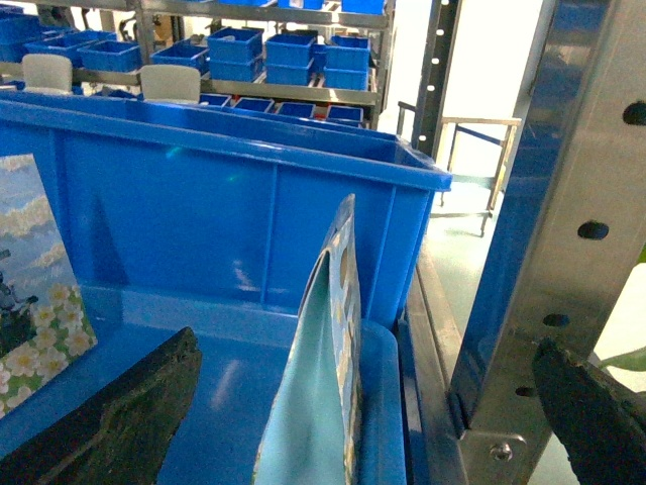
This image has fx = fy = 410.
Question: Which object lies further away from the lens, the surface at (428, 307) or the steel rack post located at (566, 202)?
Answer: The surface at (428, 307)

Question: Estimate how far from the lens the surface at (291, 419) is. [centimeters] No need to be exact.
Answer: Approximately 18 cm

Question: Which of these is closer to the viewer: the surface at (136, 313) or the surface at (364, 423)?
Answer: The surface at (364, 423)

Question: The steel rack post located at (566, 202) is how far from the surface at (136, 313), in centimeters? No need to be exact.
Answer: Approximately 36 cm

